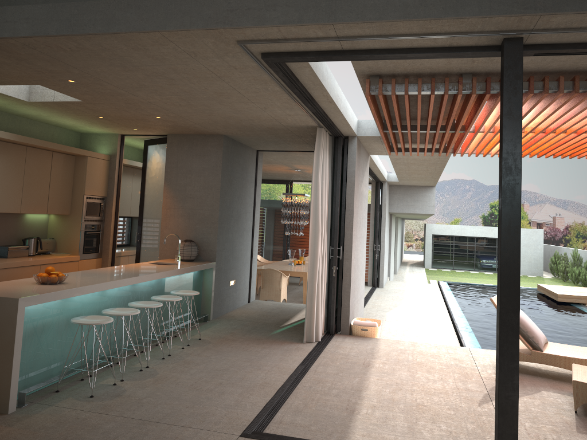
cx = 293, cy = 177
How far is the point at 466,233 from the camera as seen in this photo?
102 ft

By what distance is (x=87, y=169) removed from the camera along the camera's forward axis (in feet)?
26.6

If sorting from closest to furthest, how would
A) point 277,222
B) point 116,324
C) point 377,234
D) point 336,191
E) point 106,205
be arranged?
point 116,324 → point 336,191 → point 106,205 → point 377,234 → point 277,222

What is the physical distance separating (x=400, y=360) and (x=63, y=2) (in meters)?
5.32

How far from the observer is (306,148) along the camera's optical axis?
30.5ft

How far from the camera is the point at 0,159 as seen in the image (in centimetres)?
667

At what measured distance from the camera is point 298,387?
16.6 ft

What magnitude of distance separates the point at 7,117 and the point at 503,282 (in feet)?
22.7

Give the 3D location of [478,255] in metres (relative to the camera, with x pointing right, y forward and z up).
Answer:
(11.35, 31.09, -4.77)

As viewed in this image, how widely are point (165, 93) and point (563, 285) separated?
84.1ft

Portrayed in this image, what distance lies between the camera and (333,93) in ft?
18.1

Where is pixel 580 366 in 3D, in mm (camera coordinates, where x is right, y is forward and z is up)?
(2974, 5240, -1961)

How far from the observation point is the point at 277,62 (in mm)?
4127

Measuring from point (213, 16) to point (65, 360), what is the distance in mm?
3570

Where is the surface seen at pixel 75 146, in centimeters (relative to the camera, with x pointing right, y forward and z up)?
(-375, 872, 54)

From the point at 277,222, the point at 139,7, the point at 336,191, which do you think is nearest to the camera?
the point at 139,7

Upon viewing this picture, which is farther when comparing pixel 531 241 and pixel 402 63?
pixel 531 241

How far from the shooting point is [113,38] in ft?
12.7

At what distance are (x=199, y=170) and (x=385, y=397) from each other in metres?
4.73

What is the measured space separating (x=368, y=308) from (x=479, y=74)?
831 cm

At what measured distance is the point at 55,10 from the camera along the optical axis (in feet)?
12.7

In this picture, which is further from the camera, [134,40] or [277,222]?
[277,222]

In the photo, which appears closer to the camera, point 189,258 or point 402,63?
point 402,63
